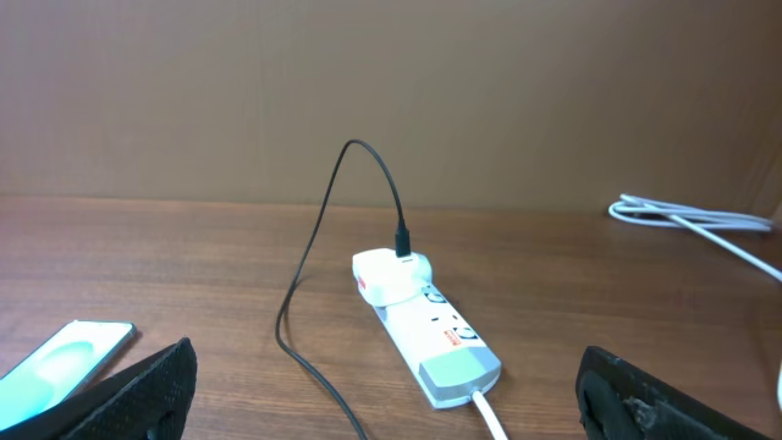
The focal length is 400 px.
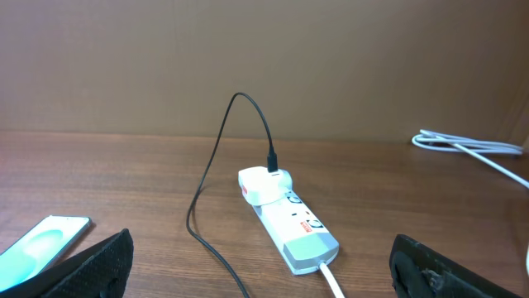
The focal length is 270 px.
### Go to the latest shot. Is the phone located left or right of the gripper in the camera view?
Left

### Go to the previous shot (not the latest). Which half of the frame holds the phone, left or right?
Left

